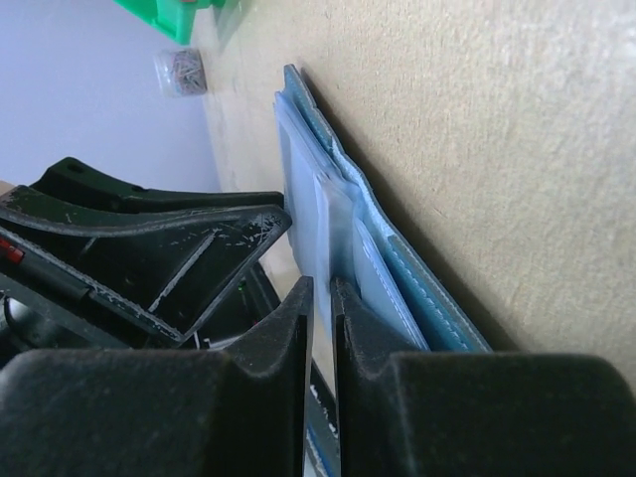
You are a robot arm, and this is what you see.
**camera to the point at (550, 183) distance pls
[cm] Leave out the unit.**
6.3

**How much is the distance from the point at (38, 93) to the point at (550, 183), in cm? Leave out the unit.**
69.8

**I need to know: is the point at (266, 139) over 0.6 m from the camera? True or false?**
False

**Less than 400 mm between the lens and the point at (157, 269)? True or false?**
True

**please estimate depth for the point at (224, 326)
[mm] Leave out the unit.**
453

